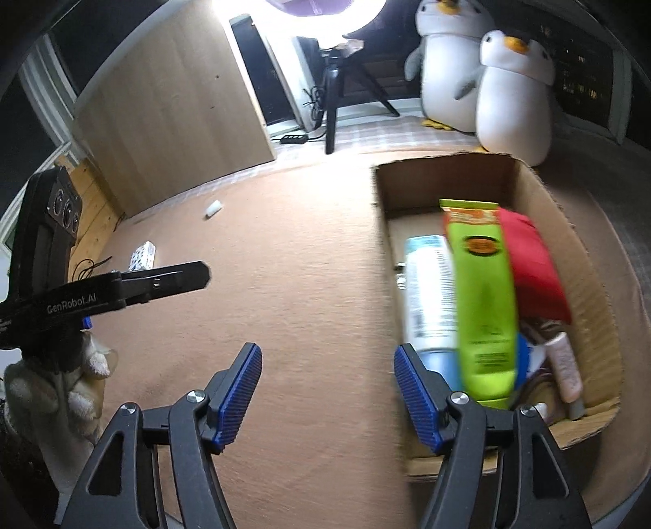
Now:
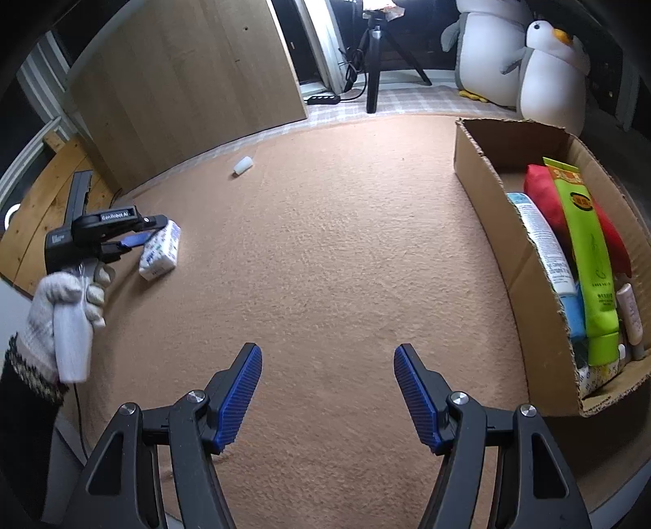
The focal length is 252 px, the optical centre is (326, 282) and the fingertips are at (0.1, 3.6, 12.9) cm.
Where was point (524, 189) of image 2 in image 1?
[443, 230]
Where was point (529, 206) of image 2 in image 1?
[436, 251]
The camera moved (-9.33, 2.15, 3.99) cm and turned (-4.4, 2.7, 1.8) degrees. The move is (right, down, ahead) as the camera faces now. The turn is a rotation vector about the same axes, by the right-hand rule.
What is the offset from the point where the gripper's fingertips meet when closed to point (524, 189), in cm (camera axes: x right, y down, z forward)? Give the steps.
In image 1: (443, 230)
Lens distortion: too large to triangulate
Depth ≈ 17.7 cm
Right of the camera ≈ 19.3 cm
Down from the camera ≈ -9.1 cm
From the fingertips = (right, down, depth) - fingertips = (19.3, -9.1, 17.7) - (0.1, 3.6, 12.9) = (19.2, -12.7, 4.8) cm
Would closing now pinch that exact spot? no
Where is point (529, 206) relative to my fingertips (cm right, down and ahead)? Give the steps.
In image 1: (436, 251)
Lens distortion: too large to triangulate
Depth ≈ 15.7 cm
Right of the camera ≈ 17.4 cm
Down from the camera ≈ -6.5 cm
From the fingertips = (right, down, depth) - fingertips = (17.4, -6.5, 15.7) - (0.1, 3.6, 12.9) = (17.3, -10.1, 2.8) cm
Would closing now pinch that exact spot? no
